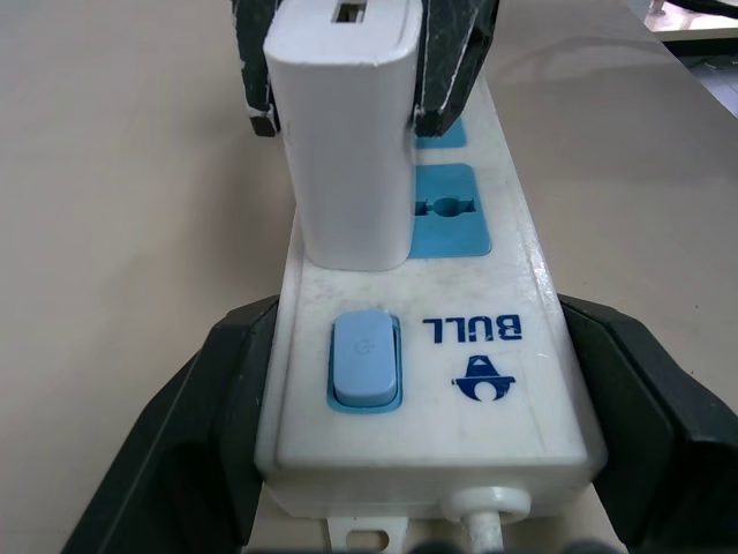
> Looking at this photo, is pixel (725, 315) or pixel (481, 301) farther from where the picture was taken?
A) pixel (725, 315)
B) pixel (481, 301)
A)
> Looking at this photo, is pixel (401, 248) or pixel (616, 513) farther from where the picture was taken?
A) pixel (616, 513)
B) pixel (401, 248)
B)
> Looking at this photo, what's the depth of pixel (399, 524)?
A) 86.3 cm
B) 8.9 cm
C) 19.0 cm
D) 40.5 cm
B)
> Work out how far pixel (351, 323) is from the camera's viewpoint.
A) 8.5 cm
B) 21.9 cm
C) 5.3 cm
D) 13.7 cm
A)
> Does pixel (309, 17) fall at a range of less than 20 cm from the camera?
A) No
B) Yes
B)
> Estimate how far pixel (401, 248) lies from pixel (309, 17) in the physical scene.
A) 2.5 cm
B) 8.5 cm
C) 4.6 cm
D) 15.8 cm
C)
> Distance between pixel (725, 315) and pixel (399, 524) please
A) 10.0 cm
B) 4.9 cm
A)
